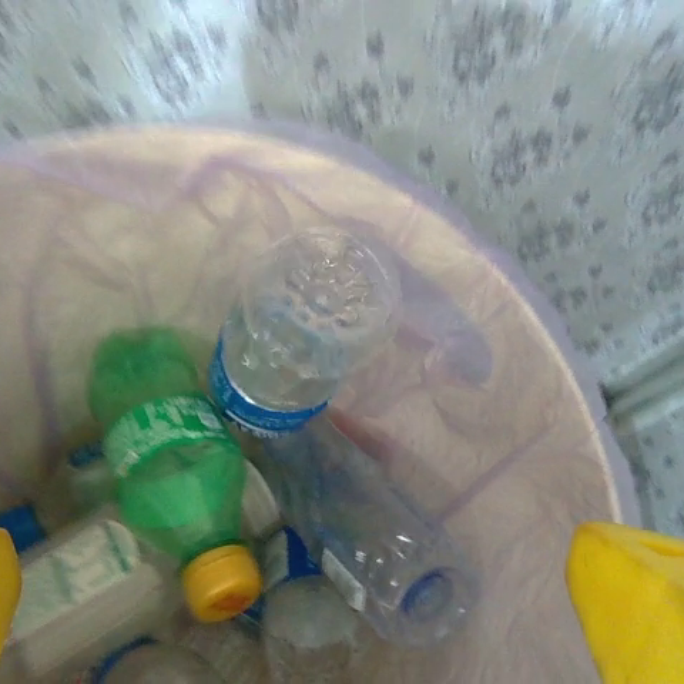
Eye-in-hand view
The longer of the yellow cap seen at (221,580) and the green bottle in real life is the green bottle.
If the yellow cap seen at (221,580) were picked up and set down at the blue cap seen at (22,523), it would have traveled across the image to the left.
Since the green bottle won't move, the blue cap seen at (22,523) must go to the right in the image to meet it.
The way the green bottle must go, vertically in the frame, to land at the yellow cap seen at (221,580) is down.
